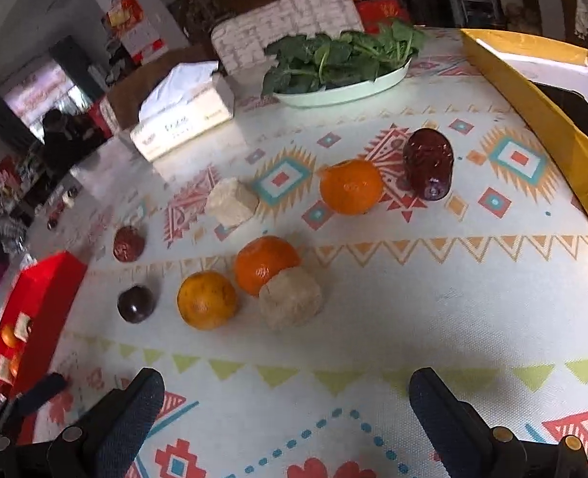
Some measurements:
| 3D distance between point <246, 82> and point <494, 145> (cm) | 42.9 |
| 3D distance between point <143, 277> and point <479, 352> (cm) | 24.2 |
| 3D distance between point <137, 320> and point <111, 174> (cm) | 41.3 |
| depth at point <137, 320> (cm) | 18.0 |
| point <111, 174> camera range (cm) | 46.9 |
